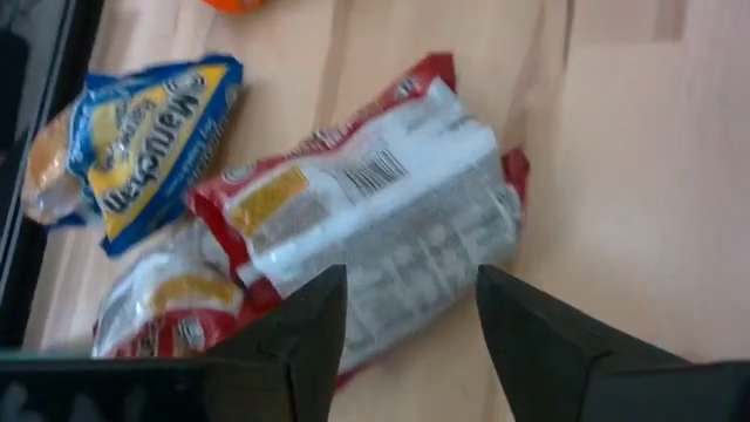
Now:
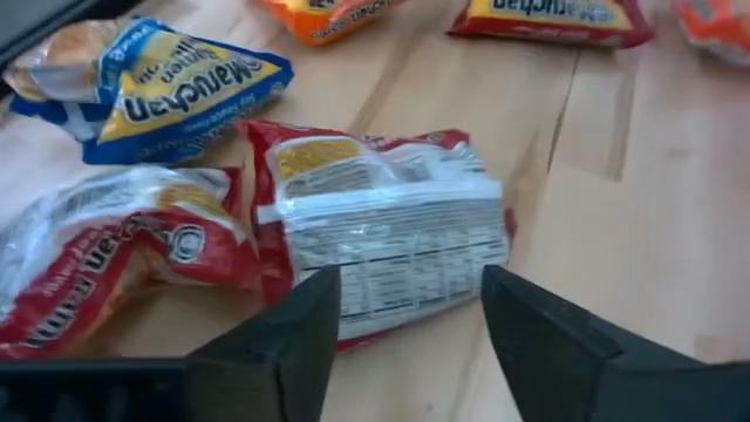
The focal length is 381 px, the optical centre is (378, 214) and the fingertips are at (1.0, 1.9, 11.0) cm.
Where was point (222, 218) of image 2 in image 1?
[209, 300]
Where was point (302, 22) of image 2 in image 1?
out of view
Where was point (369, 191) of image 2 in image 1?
[329, 223]
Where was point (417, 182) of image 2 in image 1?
[377, 190]
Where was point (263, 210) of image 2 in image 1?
[243, 271]
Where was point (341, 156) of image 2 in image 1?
[289, 193]
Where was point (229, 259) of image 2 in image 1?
[230, 333]
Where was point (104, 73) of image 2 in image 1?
[79, 176]
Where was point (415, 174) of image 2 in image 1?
[380, 168]
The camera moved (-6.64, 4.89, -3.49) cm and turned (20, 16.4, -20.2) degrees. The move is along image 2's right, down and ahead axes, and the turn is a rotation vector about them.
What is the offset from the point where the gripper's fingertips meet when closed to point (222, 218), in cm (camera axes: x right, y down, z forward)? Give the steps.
Match in image 1: (209, 300)
Lens distortion: small
Corrected for the turn = (209, 300) rotated by (-20, -16.4, 20.2) degrees = (-41, 378)
Parallax in x = -41 − 222 = -263 px
Pixels from centre = -41 − 378 = -419 px
Depth = (focal length × move right − pixels from centre × move ahead) / parallax = (381 × (-6.64) − (-419) × (-3.49)) / (-263) = (-2529.84 − 1462.31) / (-263) = -3992.15 / (-263) = 15.2 cm
Right of the camera = (x − centre x) × depth / focal length = (222 − 378) × 15.2 / 381 = -6.2 cm
Down from the camera = (y − centre y) × depth / focal length = (218 − 214) × 15.2 / 381 = 0.2 cm
From the fingertips = (right, down, depth) − fingertips = (-6.2, 0.2, 15.2) − (1.0, 1.9, 11.0) = (-7.2, -1.7, 4.2) cm
Between the fingers? no
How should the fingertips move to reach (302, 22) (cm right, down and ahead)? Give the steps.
Match in image 1: out of view, so can't triangulate
Depth ≈ 27.1 cm
Right of the camera = (x − centre x) × depth / focal length = (302 − 378) × 27.1 / 381 = -5.4 cm
Down from the camera = (y − centre y) × depth / focal length = (22 − 214) × 27.1 / 381 = -13.7 cm
From the fingertips = (right, down, depth) − fingertips = (-5.4, -13.7, 27.1) − (1.0, 1.9, 11.0) = (-6.4, -15.6, 16.1) cm
Between the fingers? no
